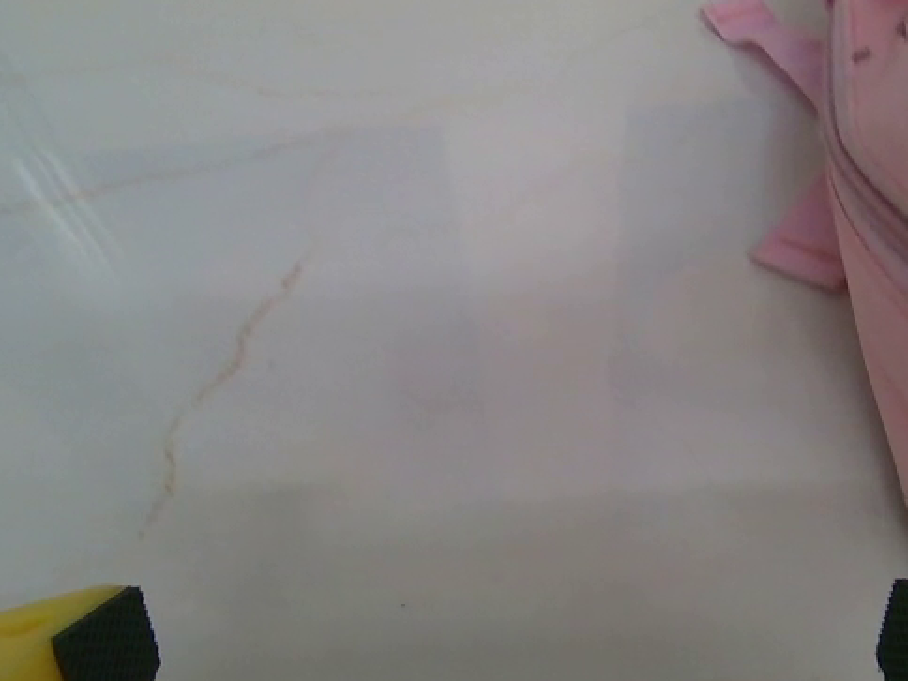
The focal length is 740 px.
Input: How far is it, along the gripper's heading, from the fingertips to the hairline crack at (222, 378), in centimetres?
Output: 11.0
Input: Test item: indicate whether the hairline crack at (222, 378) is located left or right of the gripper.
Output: left
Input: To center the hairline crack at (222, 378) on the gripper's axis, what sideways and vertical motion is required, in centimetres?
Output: left 8.0, down 2.4
